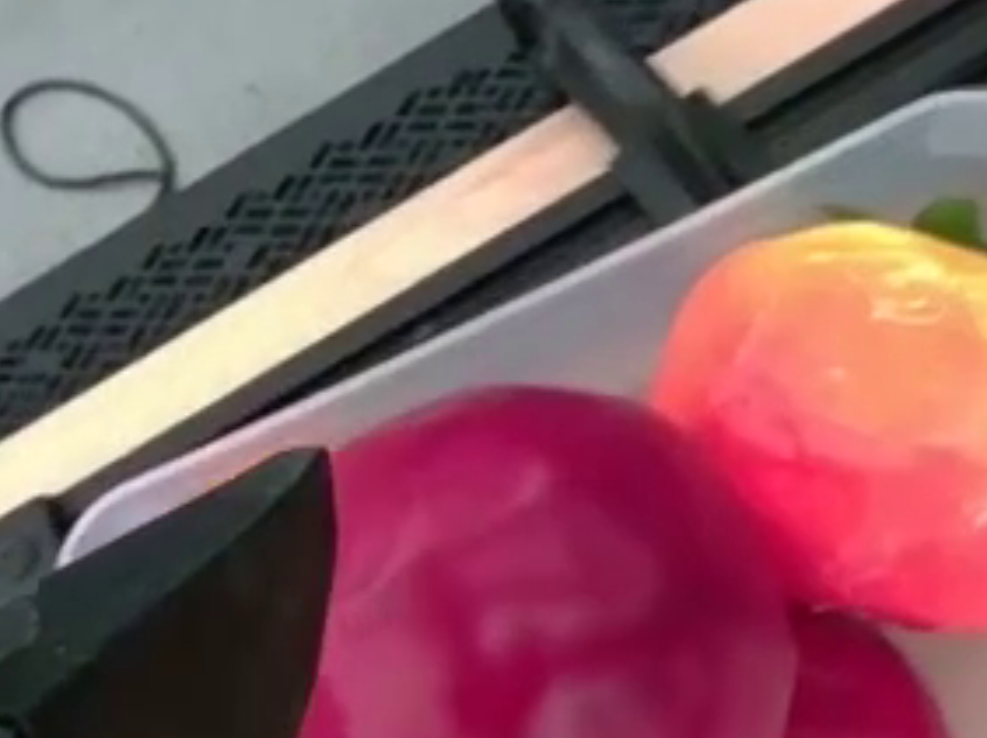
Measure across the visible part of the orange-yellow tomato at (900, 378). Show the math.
Physical span ≈ 5.5 cm
Edges: (811, 601), (953, 247)
Span in the image = √((953 - 811)² + (601 - 247)²) = 381 px
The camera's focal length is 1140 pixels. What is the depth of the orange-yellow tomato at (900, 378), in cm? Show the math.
Distance = focal length × physical span / span in the image = 1140 × 5.5 / 381 = 16.5 cm
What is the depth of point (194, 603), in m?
0.077
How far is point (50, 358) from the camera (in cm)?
58.9
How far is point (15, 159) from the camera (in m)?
1.264
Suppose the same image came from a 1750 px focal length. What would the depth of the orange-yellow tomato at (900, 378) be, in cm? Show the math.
Distance = focal length × physical span / span in the image = 1750 × 5.5 / 381 = 25.3 cm
